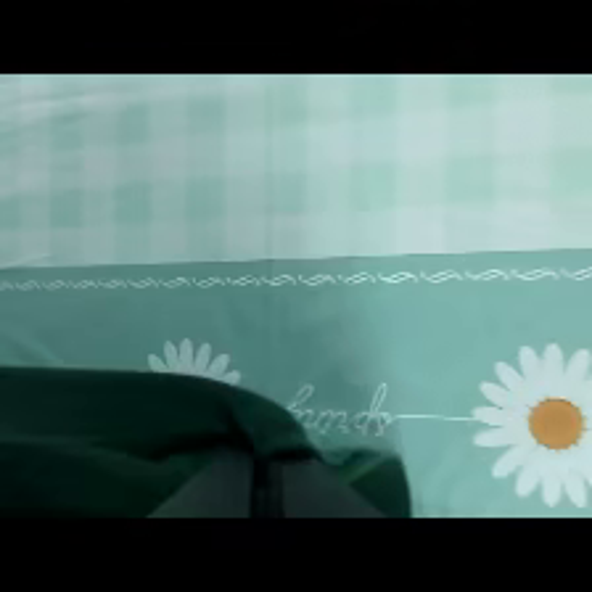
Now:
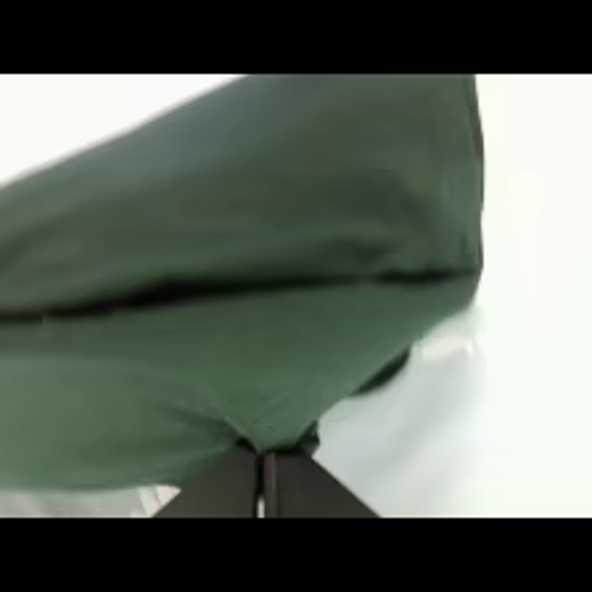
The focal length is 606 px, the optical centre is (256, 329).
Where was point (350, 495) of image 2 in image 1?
on the gripper
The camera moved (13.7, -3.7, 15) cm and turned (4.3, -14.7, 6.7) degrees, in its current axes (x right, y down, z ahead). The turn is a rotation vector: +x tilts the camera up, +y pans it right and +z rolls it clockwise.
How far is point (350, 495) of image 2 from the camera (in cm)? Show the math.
Match in image 1: it moves with the camera, so can't triangulate
Depth: about 14.4 cm
